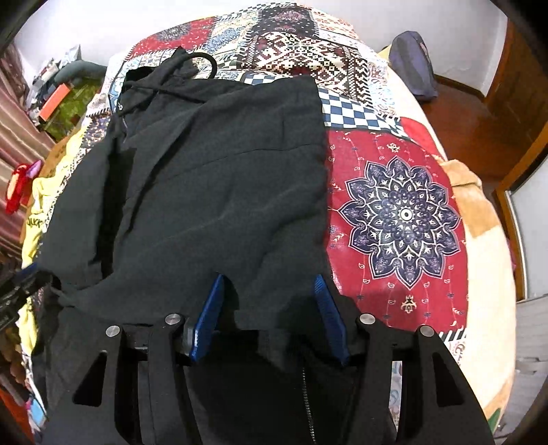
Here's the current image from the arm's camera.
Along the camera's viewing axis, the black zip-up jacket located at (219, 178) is 0.154 metres out.
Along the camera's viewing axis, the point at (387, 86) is 0.273 metres out.
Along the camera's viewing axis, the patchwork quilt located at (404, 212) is 0.157 metres out.
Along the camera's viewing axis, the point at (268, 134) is 0.167 metres out.
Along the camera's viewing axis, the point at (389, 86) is 0.273 metres out.
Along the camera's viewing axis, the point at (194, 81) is 0.199 metres out.
